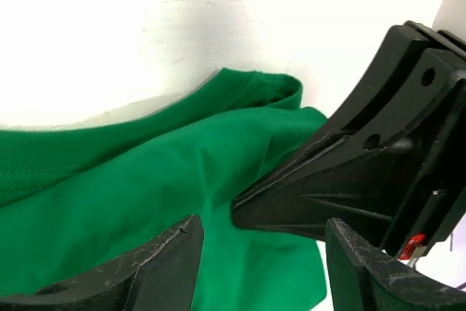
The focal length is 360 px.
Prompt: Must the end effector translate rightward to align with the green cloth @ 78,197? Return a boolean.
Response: false

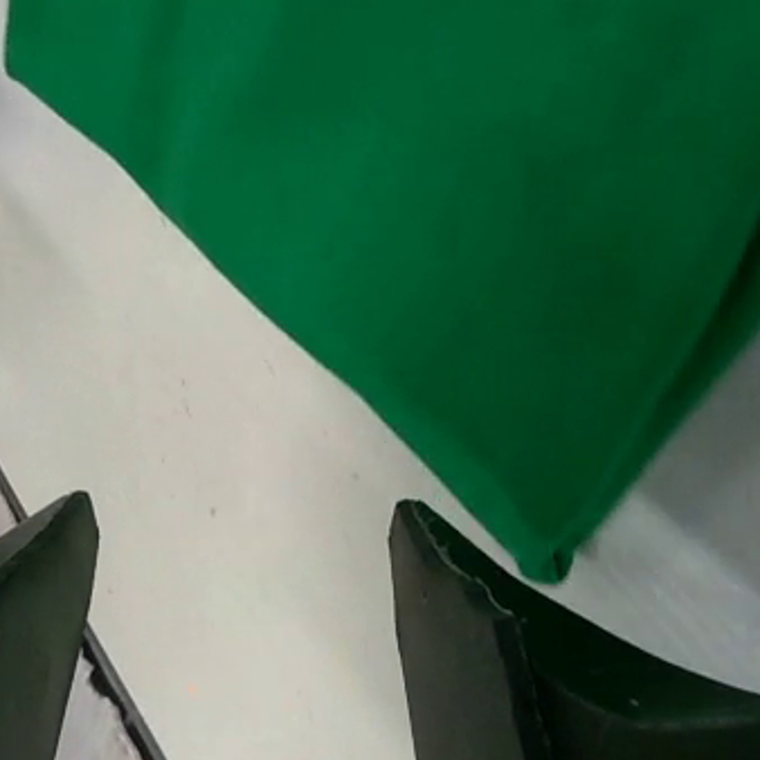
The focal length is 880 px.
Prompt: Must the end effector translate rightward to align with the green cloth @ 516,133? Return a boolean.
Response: true

